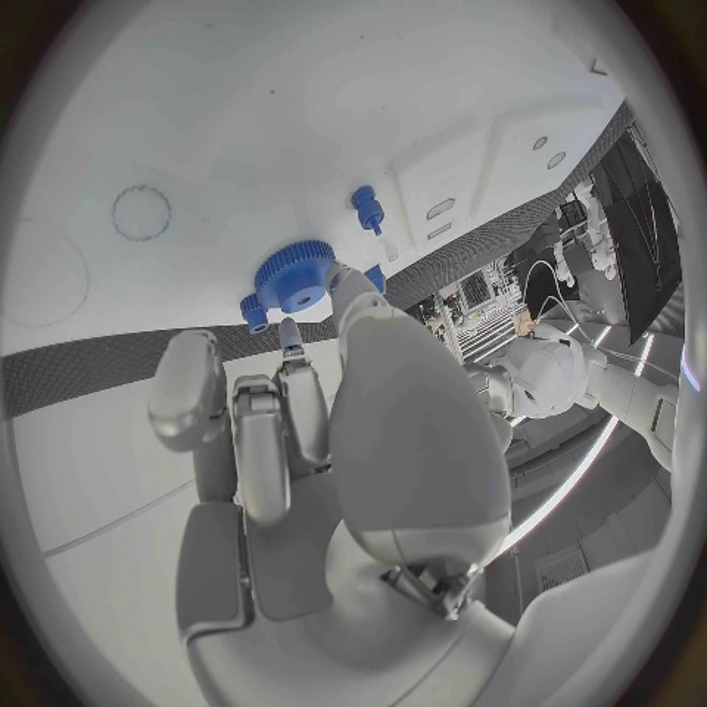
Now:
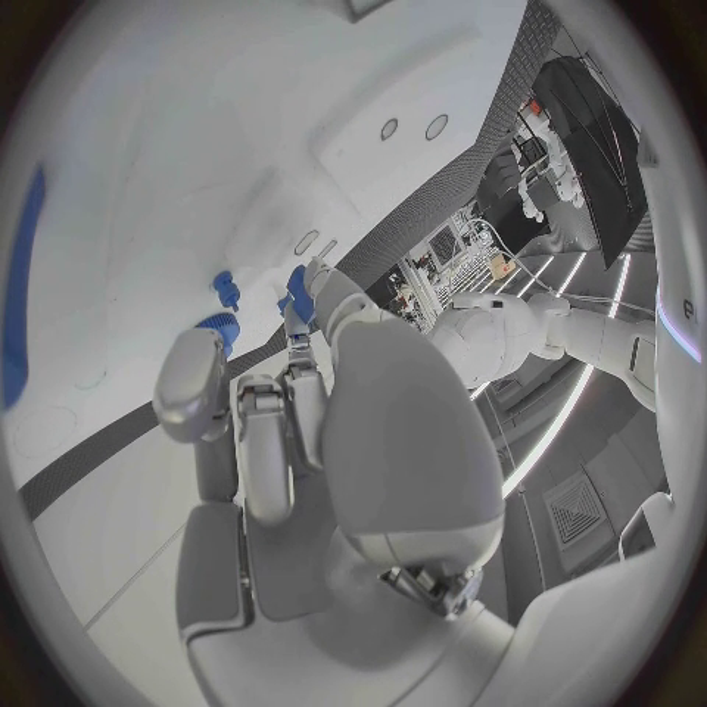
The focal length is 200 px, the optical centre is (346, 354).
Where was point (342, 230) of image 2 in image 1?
[456, 221]
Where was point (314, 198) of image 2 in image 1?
[471, 169]
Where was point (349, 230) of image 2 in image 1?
[458, 225]
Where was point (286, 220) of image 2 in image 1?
[445, 173]
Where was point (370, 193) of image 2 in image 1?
[493, 195]
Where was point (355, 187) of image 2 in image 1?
[491, 182]
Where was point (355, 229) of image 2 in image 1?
[461, 226]
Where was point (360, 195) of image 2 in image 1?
[488, 191]
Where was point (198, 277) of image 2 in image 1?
[356, 168]
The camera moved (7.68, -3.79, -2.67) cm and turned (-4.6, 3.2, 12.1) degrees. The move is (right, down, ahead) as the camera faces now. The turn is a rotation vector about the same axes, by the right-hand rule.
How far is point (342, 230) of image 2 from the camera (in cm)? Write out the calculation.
Same point in image 1: (456, 221)
Lens distortion: too large to triangulate
Depth ~ 18.3 cm
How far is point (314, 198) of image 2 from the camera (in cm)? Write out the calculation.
Same point in image 1: (471, 169)
Lens distortion: too large to triangulate
Depth ~ 11.8 cm
